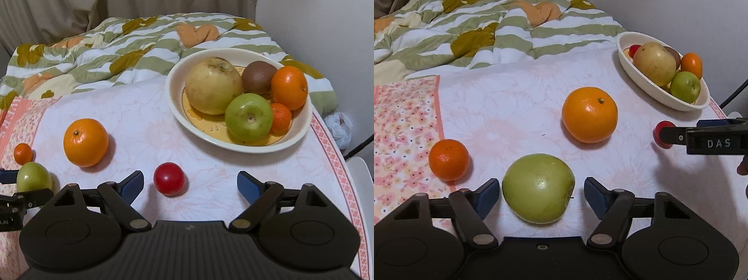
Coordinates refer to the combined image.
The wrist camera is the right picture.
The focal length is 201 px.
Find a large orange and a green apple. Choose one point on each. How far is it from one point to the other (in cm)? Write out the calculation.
Large orange: pixel (589, 114), depth: about 17.8 cm
Green apple: pixel (538, 188), depth: about 12.8 cm
Gap across the image: about 7.0 cm
Depth gap = 17.8 - 12.8 = 5.0 cm
Total distance = sqrt(gap across the image^2 + depth gap^2) = sqrt(7.0^2 + 5.0^2) = 8.6 cm
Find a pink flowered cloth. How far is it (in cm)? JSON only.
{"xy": [395, 124], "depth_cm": 18.8}
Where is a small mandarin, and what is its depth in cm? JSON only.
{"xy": [449, 159], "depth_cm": 15.0}
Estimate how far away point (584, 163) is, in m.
0.196
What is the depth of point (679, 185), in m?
0.194
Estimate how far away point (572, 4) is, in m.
0.866
